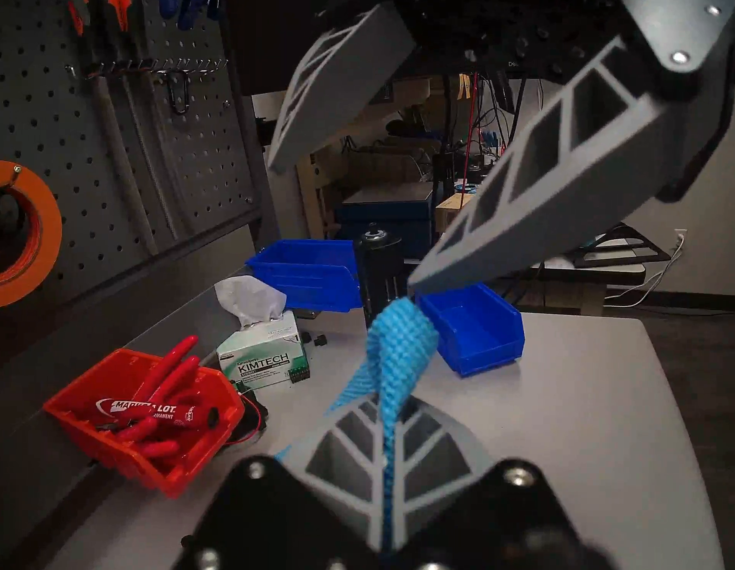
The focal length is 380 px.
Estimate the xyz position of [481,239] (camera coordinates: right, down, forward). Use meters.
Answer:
(0.022, -0.009, 0.072)

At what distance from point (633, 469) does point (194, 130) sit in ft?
2.224

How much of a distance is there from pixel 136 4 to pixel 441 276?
0.506 m

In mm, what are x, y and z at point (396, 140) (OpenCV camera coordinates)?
(94, -479, 1216)

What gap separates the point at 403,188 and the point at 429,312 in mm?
494

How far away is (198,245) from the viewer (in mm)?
521

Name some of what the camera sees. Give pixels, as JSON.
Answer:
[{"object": "red bin", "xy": [144, 418]}]

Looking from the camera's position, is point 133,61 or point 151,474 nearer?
point 151,474

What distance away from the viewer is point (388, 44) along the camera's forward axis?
14.3 cm

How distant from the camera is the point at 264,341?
0.528m

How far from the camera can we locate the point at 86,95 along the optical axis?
1.166 feet

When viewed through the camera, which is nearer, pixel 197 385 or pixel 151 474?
pixel 151 474

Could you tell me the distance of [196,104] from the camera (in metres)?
0.500

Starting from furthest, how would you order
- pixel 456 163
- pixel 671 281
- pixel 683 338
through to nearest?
pixel 671 281 > pixel 683 338 > pixel 456 163

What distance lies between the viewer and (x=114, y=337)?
413mm

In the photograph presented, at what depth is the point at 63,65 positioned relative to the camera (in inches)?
12.73

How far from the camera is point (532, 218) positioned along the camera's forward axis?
0.223 feet

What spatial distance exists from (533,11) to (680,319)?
8.694 feet
